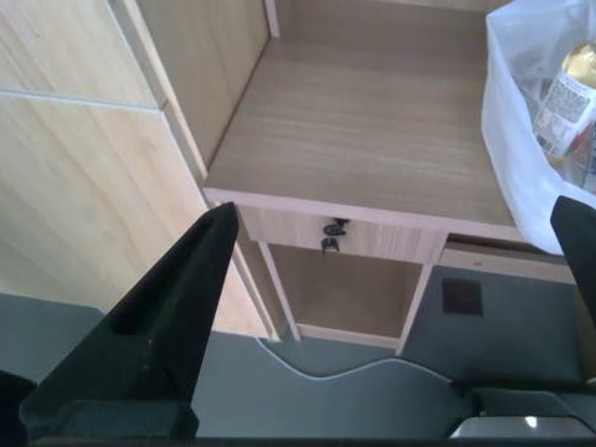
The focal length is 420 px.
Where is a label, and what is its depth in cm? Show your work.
Position in the image: (574, 99)
Opposite edges: (545, 98), (588, 126)
Size in the image = sqrt((588 - 545)^2 + (126 - 98)^2) = 51 px
Actual size: about 5.8 cm
Depth = focal length * actual size / size in the image = 420 * 5.8 / 51 = 47.8 cm
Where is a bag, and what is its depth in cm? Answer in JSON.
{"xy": [538, 29], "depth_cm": 56.1}
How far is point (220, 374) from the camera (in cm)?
107.1
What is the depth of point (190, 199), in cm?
54.8
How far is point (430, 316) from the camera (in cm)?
115.1
